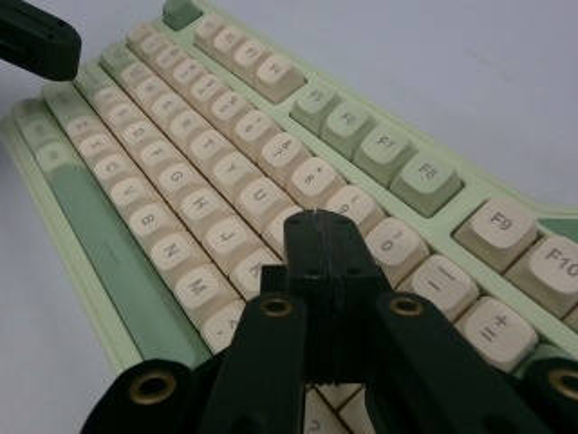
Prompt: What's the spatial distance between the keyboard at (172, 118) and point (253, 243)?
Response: Around 8.2 cm

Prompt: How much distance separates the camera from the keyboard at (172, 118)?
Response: Around 18.2 cm

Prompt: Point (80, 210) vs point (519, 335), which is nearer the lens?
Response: Point (519, 335)

